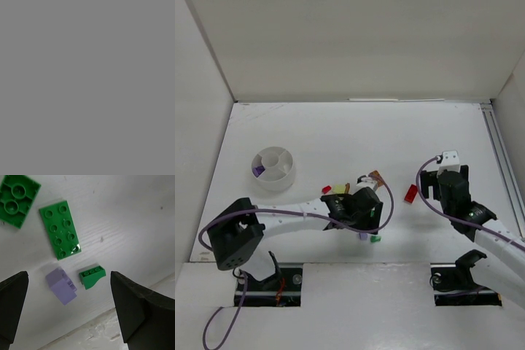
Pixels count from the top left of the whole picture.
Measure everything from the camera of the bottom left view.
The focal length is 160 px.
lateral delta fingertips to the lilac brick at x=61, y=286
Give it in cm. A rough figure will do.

left 1cm

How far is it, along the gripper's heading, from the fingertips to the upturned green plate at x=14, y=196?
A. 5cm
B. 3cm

A. 5cm

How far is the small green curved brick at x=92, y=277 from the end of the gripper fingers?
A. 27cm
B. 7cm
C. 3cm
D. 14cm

B. 7cm

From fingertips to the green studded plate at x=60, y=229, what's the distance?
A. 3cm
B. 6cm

B. 6cm

